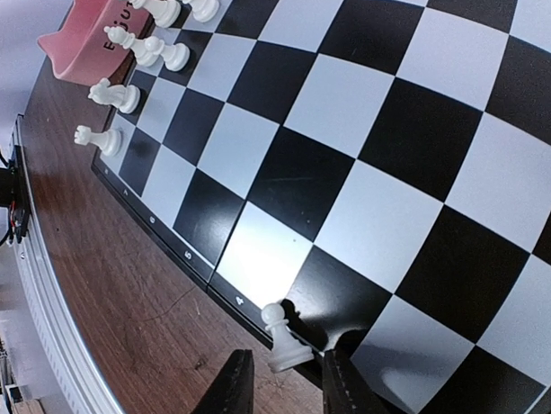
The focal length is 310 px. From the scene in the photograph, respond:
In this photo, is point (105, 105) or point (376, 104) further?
point (105, 105)

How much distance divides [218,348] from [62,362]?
0.256m

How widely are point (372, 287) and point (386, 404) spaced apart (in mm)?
43

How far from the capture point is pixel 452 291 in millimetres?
77

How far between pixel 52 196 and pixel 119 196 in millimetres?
192

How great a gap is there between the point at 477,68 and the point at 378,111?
0.122 feet

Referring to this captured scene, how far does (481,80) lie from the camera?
0.075 metres

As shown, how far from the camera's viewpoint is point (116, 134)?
16.7cm

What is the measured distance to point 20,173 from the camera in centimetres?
36.2

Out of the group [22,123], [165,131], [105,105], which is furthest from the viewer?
[22,123]

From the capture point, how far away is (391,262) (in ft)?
0.288

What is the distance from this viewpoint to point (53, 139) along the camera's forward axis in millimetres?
294

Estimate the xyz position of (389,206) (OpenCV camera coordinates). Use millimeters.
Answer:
(35, 0, 89)

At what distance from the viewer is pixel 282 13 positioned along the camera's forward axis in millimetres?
115

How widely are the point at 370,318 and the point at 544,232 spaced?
0.060m

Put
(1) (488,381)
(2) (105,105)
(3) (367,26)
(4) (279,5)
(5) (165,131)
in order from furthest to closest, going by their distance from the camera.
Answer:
1. (2) (105,105)
2. (5) (165,131)
3. (4) (279,5)
4. (3) (367,26)
5. (1) (488,381)

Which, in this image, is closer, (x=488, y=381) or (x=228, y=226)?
(x=488, y=381)

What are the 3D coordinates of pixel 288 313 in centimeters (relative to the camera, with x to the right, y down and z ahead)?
(0.4, 3.8, 10.5)

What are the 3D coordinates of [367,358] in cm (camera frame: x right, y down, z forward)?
(3.0, 5.0, 8.9)

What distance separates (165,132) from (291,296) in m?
0.102

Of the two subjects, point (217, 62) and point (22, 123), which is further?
point (22, 123)

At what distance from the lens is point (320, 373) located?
0.098 meters

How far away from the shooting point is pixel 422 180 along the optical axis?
8.5cm
